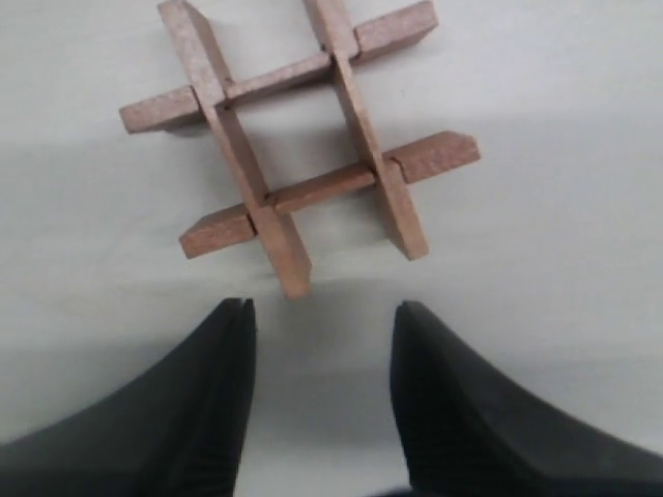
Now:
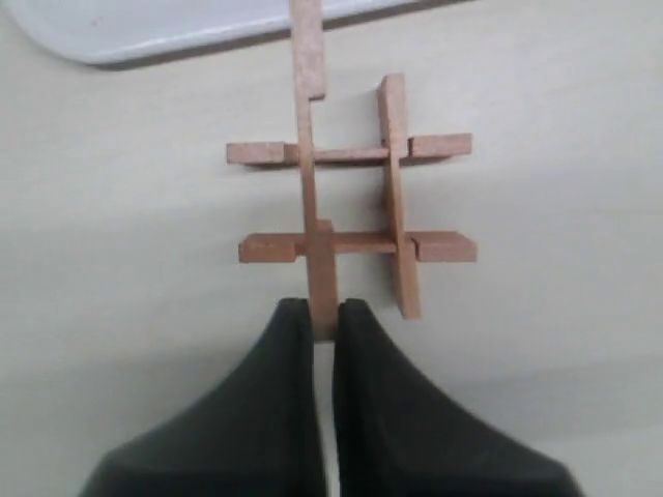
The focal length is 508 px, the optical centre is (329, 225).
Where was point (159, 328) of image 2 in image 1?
[109, 266]
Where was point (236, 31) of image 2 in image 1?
out of view
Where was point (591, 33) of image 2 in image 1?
out of view
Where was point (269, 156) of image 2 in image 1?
moved
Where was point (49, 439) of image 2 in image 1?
out of view
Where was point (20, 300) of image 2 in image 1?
out of view
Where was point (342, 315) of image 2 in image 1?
on the gripper
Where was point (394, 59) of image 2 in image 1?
out of view
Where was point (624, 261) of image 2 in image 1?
out of view
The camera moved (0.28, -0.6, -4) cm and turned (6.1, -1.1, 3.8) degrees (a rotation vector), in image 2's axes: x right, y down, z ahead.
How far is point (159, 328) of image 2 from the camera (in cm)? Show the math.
Same point in image 1: (109, 266)
Lens distortion: small
With the camera's turn undone = (109, 266) rotated by (-6.1, 1.1, -3.8) degrees = (122, 335)
Disparity in x = 122 - 159 = -37 px
Pixels from centre = 122 - 329 = -207 px
Depth = (focal length * move right - pixels from centre * move ahead) / disparity = (508 * 0.28 - (-207) * (-4)) / (-37) = (142.24 - 828) / (-37) = -685.76 / (-37) = 18.5 cm
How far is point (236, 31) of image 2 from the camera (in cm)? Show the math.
Same point in image 1: out of view, so can't triangulate
Estimated depth ≈ 17.1 cm
